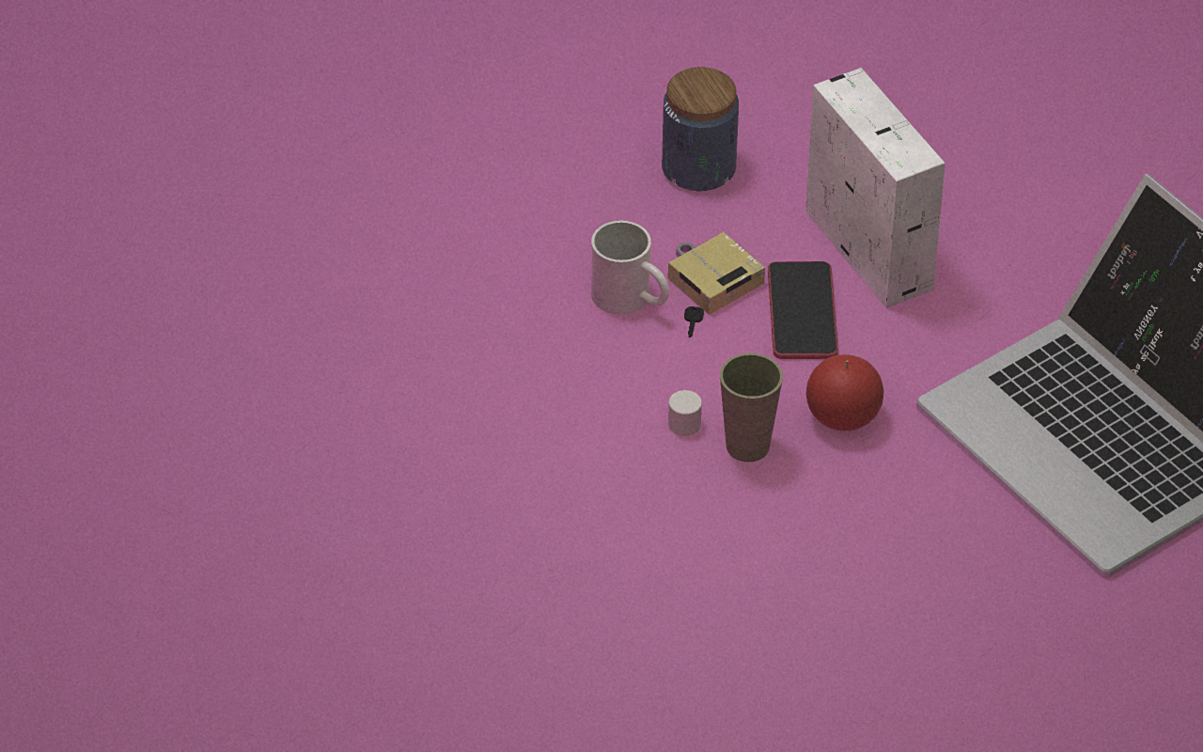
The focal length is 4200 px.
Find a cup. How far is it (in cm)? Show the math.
Pixel: (749, 404)
Opposite edges: (751, 353), (751, 461)
Apparent size = 461 − 353 = 108 px
Physical size ≈ 11.6 cm
Distance from the camera = focal length × physical size ÷ apparent size = 4200 × 11.6 ÷ 108 = 451.1 cm
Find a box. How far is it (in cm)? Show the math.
Pixel: (874, 187)
Opposite edges: (812, 111), (935, 259)
Apparent size = √((935 − 812)² + (259 − 111)²) = 192 px
Physical size ≈ 21.2 cm
Distance from the camera = focal length × physical size ÷ apparent size = 4200 × 21.2 ÷ 192 = 463.8 cm
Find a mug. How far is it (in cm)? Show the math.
Pixel: (624, 269)
Opposite edges: (630, 222), (630, 312)
Apparent size = 312 − 222 = 90 px
Physical size ≈ 9.9 cm
Distance from the camera = focal length × physical size ÷ apparent size = 4200 × 9.9 ÷ 90 = 462.0 cm
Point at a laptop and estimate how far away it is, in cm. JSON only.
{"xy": [1101, 395], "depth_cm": 452.2}
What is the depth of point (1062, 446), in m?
4.469
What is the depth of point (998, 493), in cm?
443.8
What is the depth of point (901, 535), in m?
4.395
